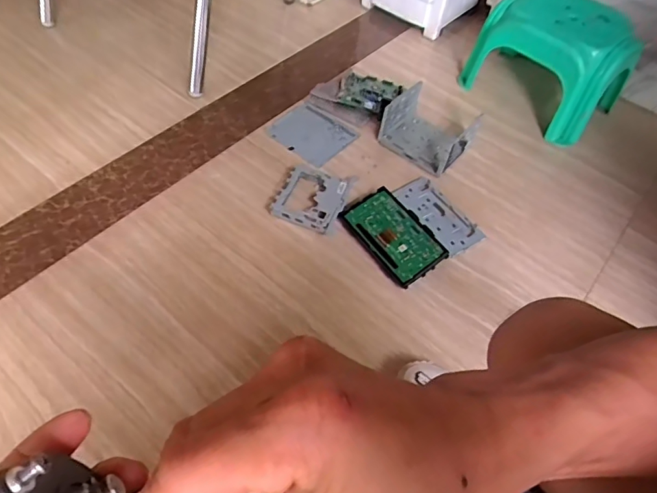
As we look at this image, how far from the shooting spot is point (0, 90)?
1.111 metres

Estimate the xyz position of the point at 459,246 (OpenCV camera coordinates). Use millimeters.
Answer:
(257, 1, 931)

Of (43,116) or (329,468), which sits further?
(43,116)

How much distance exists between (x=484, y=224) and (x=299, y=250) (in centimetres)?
37.8

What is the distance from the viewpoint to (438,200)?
3.248 feet

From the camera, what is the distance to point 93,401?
74.0 centimetres

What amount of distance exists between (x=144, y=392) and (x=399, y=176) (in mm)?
648

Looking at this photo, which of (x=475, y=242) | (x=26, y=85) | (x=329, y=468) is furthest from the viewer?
(x=26, y=85)

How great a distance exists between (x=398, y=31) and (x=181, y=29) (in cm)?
58.7

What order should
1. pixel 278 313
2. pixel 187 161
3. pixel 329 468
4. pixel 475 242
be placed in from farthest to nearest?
pixel 187 161
pixel 475 242
pixel 278 313
pixel 329 468

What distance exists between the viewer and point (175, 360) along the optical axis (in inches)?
30.54

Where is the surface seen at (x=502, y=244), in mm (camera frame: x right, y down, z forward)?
(353, -3, 959)

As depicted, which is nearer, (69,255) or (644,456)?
(644,456)

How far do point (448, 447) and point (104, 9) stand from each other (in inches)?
58.40

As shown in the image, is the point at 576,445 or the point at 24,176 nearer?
the point at 576,445

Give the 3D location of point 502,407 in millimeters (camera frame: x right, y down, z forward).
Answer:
(72, 66, 196)

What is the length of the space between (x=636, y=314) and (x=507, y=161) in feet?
1.369

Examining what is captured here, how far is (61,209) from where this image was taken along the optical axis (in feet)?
3.071

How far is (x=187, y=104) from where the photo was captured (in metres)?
1.116

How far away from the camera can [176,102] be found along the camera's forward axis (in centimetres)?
112.1

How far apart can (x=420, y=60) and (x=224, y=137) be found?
1.921 feet

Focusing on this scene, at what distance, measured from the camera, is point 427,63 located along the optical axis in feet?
4.199

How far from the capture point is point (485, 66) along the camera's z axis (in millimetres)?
1234
